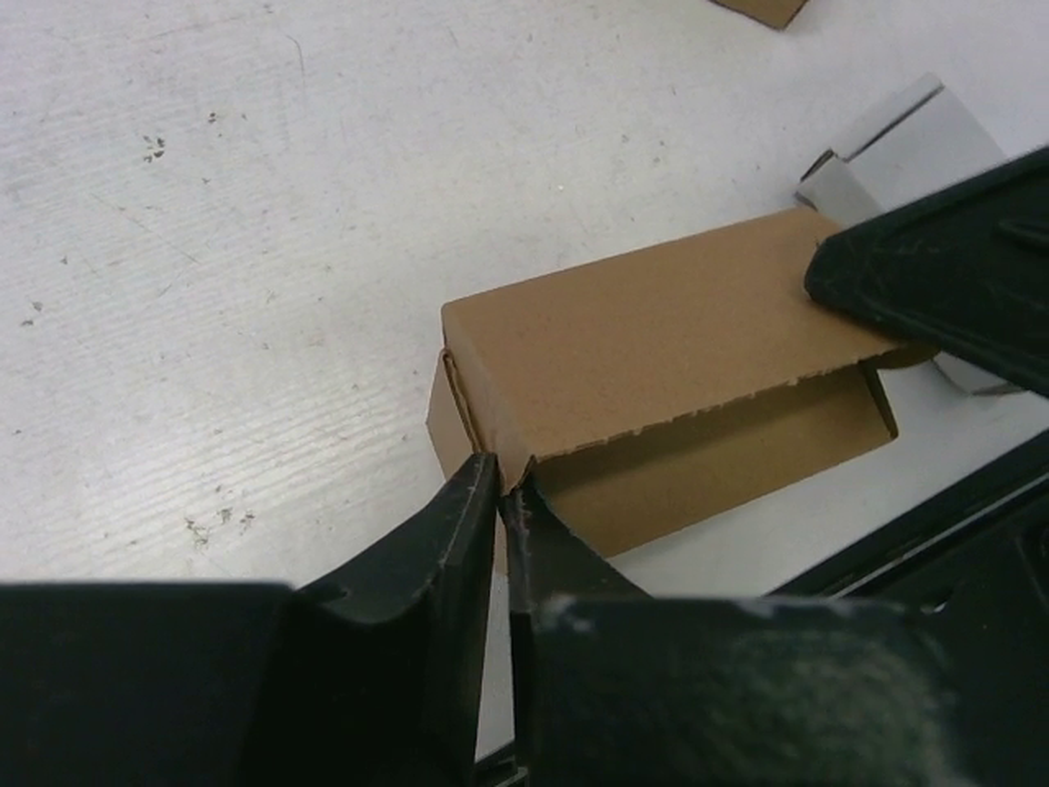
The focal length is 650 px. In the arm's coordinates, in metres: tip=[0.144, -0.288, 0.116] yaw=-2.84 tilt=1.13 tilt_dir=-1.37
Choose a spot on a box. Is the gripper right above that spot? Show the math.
Box: pixel (672, 381)
Where the gripper would land: (499, 474)
Gap right in the picture ≈ 0.030 m
Gap up in the picture ≈ 0.016 m
Picture right, in the arm's axes = (cos(yaw), sin(yaw)) = (cos(-2.84), sin(-2.84)) = (-0.955, -0.297)
Picture up, in the arm's axes = (-sin(yaw), cos(yaw)) = (0.297, -0.955)
Move = gap right × picture right + gap up × picture up = 0.030 × (-0.955, -0.297) + 0.016 × (0.297, -0.955) = (-0.024, -0.024) m
New position = tip + move = (0.144, -0.288) + (-0.024, -0.024) = (0.120, -0.312) m
Distance to move = √((-0.024)² + (-0.024)²) = 0.034 m
Lined up (within 0.02 m)? 0.034 ≥ 0.02, so no
